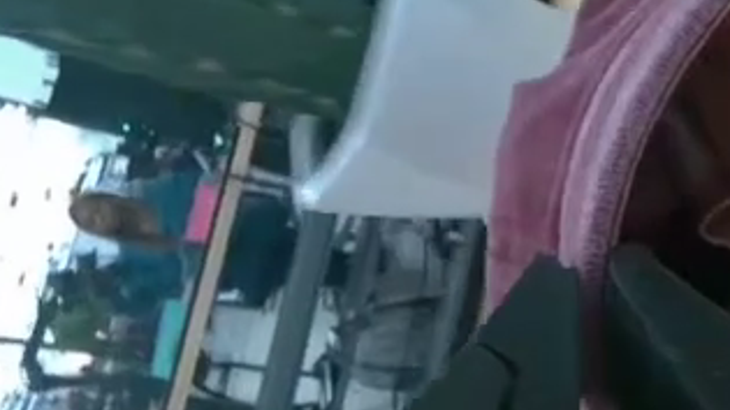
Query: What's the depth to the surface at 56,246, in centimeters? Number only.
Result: 370.2
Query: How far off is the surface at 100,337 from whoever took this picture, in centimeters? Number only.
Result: 357.6
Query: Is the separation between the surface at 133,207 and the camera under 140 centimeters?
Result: nope
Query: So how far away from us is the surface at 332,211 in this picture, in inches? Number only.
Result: 14.5
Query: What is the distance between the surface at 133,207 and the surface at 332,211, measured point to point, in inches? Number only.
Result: 122.8
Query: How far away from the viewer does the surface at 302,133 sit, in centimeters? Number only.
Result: 38.9
